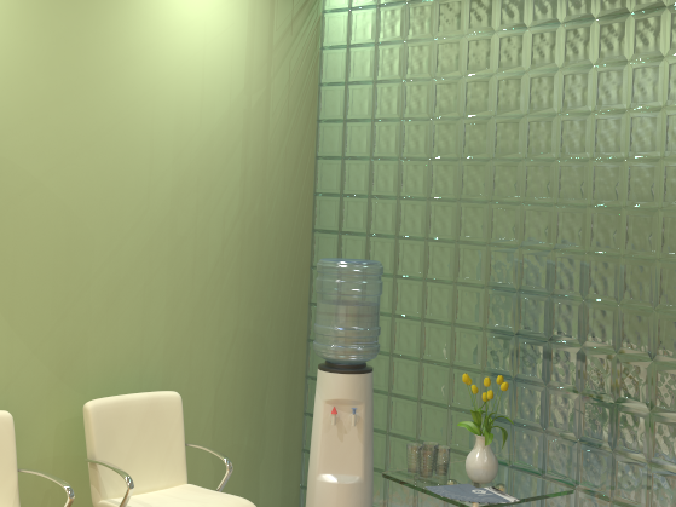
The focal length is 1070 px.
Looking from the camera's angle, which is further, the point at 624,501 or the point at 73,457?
the point at 73,457

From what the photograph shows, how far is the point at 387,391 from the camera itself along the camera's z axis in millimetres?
5516

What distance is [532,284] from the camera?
4.83m

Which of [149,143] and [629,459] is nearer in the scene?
[629,459]

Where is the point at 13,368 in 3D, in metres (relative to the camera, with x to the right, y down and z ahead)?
(-1.35, 0.48, 4.51)

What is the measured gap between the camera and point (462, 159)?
5.15m

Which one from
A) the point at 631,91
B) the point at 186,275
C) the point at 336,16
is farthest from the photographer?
the point at 336,16

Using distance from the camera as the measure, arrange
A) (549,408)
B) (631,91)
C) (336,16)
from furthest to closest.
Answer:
(336,16), (549,408), (631,91)

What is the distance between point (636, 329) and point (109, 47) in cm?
257

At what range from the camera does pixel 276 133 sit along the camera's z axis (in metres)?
5.61

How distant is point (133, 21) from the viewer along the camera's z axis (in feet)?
15.9

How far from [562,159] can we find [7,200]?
2.37m

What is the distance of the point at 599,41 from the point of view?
450 cm

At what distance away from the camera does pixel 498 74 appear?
16.3 ft

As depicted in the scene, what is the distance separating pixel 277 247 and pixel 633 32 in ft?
7.25

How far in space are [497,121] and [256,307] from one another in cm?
159

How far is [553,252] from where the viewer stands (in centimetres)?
473

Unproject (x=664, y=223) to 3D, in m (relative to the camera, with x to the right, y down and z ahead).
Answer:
(1.28, -0.12, 4.20)

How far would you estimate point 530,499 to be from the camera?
441 cm

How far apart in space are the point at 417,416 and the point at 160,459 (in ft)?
4.31

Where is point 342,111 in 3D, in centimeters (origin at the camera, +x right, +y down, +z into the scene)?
(3, -76, 571)

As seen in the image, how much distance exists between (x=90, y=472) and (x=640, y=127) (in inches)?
106

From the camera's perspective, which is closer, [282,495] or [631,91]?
[631,91]
